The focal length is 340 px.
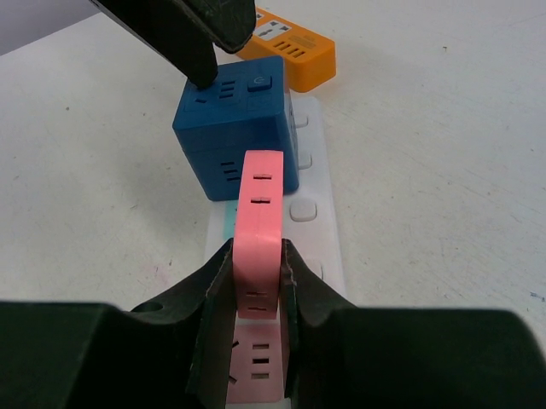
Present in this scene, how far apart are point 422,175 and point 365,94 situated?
103mm

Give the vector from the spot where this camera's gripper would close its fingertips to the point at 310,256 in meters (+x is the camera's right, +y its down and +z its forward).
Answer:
(0.026, 0.009, 0.029)

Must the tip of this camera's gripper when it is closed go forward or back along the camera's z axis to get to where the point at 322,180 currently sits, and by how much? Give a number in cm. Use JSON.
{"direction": "forward", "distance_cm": 6.2}

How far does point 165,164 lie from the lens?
284 millimetres

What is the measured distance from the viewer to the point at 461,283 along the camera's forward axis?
18.7 centimetres

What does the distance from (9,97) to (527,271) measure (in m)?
0.539

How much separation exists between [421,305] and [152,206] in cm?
19.8

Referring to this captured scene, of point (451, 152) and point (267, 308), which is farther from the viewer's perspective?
point (451, 152)

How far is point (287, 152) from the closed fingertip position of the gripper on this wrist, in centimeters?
5.9

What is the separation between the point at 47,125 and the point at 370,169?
0.335m

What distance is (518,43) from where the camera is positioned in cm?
30.5

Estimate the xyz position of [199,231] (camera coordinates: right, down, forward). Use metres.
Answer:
(-0.052, 0.015, 0.236)

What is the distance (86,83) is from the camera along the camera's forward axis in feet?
1.283

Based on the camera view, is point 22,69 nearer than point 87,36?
Yes

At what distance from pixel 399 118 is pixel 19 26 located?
2.003 ft

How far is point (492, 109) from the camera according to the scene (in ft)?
0.859

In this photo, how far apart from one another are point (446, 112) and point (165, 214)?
0.237 metres

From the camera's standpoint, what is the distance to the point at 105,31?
477mm

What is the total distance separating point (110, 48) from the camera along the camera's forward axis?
439 millimetres

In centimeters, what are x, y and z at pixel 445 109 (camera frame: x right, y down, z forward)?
(14.1, -8.2, 27.0)

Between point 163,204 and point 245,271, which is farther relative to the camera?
point 163,204

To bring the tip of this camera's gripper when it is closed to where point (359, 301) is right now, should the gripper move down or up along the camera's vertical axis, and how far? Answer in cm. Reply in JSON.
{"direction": "down", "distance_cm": 3.6}

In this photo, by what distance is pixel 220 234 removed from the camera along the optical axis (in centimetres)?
20.6

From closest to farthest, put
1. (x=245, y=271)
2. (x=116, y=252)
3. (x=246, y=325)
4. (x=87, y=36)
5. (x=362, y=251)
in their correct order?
(x=245, y=271) < (x=246, y=325) < (x=362, y=251) < (x=116, y=252) < (x=87, y=36)

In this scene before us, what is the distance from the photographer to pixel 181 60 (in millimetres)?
177

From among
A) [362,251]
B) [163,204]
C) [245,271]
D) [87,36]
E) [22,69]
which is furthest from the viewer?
[87,36]

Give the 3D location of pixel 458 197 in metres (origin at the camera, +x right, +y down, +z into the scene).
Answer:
(0.123, -0.008, 0.220)
